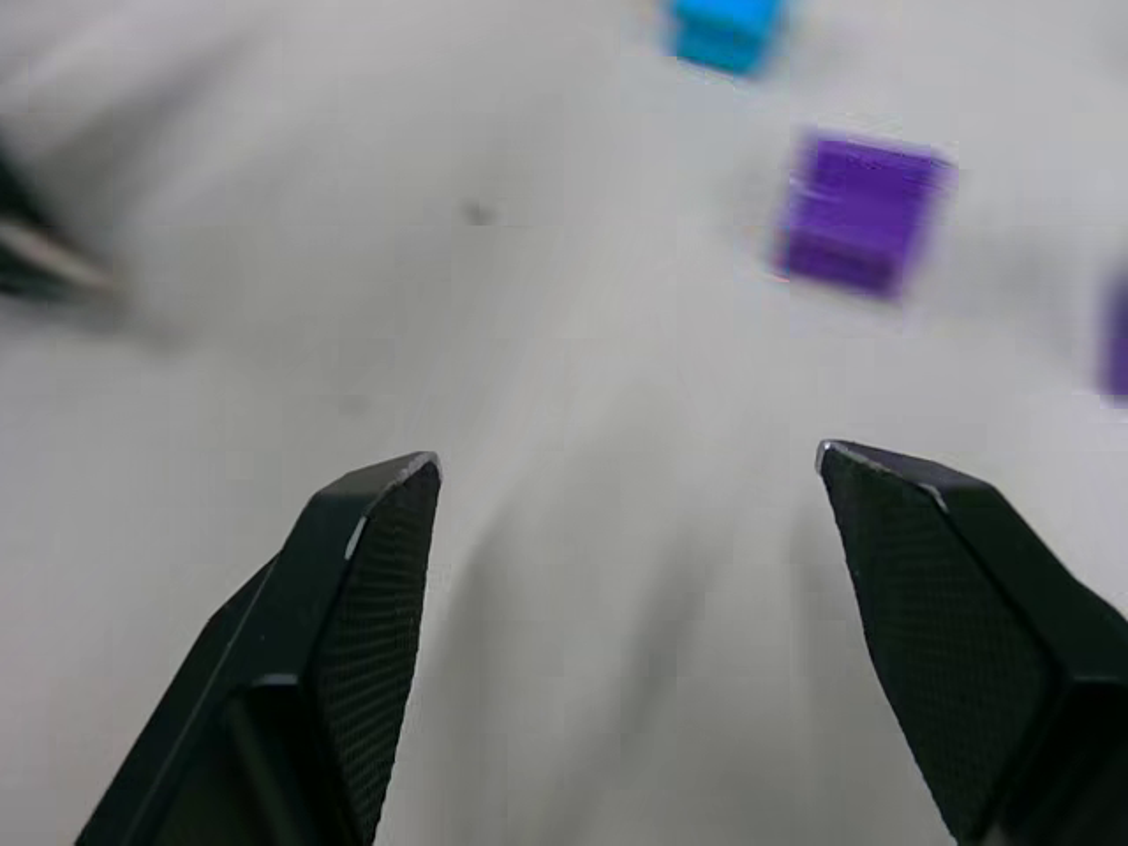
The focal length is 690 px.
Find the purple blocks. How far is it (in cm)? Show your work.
Location: (859, 210)
Opposite edges: (841, 288), (879, 139)
Span in the image = sqrt((879 - 841)^2 + (288 - 139)^2) = 154 px
Actual span ≈ 3.4 cm
Distance from the camera = focal length * actual span / span in the image = 690 * 3.4 / 154 = 15.2 cm
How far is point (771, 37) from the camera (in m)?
0.206
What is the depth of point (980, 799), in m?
0.065
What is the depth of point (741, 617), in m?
0.124
